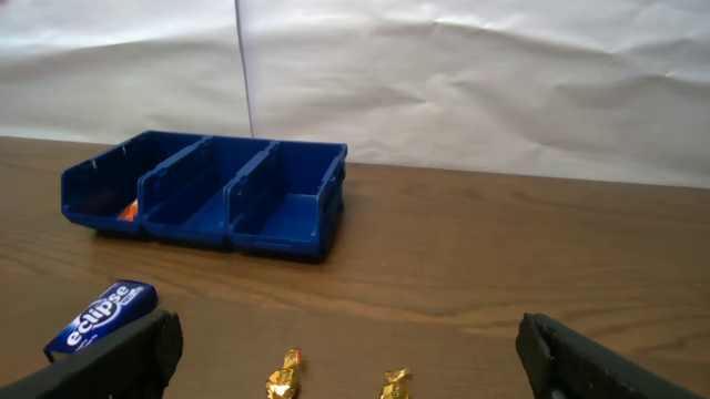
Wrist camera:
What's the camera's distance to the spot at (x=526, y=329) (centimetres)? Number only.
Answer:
9.8
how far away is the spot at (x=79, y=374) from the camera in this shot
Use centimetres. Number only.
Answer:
6.3
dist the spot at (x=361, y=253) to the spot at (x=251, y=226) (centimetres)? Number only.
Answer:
12.7
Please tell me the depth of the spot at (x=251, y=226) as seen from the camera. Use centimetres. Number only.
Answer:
40.8
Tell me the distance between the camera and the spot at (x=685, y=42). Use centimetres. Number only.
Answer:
44.8
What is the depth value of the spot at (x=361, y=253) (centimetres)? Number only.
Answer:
40.7
